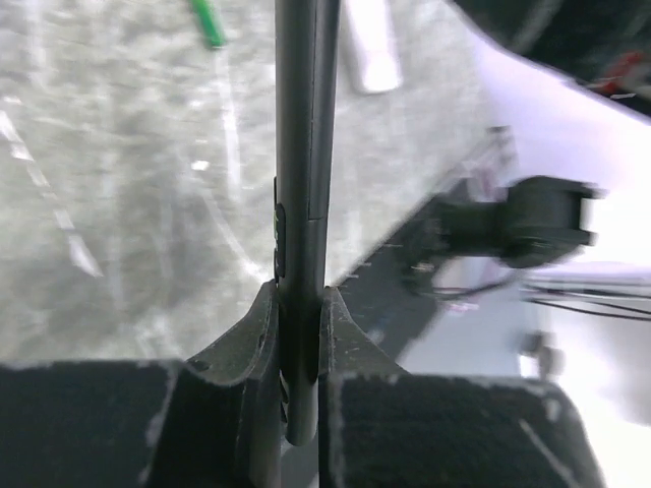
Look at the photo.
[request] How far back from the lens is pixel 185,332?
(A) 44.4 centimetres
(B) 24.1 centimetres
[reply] B
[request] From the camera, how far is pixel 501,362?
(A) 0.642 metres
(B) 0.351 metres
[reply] A
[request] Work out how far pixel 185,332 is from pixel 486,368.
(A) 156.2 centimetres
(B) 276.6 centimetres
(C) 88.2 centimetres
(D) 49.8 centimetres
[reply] D
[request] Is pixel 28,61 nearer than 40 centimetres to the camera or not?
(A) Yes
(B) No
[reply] A
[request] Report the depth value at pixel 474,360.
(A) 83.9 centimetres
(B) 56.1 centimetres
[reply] B
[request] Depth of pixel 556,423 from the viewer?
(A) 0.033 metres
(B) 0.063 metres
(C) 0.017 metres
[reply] A
